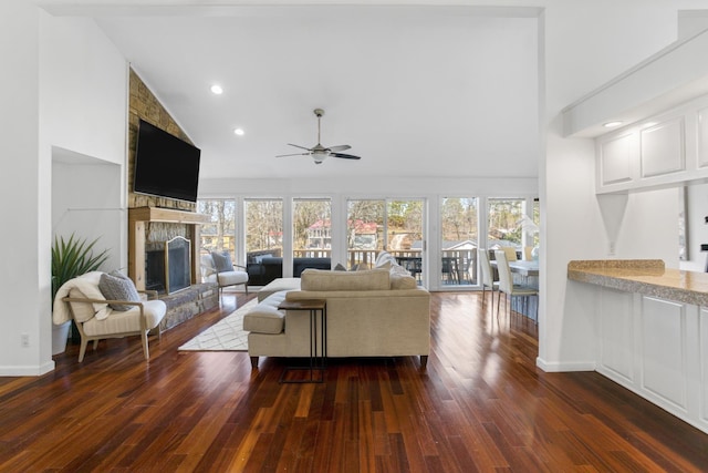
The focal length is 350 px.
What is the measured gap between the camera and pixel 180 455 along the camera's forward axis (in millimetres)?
1923

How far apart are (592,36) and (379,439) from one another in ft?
12.2

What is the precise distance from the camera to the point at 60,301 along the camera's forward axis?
3.28 m

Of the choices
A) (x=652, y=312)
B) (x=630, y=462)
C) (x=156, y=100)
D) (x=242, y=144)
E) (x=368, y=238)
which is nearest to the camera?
(x=630, y=462)

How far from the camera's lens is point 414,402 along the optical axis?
252 cm

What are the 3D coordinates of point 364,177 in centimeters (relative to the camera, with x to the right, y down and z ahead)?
(22, -122, 723)

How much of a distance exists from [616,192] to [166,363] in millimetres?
4346

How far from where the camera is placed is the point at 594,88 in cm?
309

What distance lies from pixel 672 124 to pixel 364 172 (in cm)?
507

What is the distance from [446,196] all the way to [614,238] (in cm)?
430

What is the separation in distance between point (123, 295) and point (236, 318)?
1676 millimetres

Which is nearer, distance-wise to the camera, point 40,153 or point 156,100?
point 40,153

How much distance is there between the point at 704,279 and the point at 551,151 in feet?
4.71

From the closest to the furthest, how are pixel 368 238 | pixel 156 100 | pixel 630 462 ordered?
pixel 630 462 < pixel 156 100 < pixel 368 238

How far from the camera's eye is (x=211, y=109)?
17.3ft

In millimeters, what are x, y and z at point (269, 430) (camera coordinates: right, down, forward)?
(-529, 1210, 2166)

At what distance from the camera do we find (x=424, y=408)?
2438 mm

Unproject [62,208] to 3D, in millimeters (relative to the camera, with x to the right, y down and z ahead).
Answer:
(-3498, -332, 4160)

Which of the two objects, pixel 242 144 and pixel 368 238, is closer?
pixel 242 144

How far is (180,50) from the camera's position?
423 cm

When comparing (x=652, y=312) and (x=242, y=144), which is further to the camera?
(x=242, y=144)

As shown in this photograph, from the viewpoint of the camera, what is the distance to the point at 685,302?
7.13ft

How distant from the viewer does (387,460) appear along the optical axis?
6.13 ft
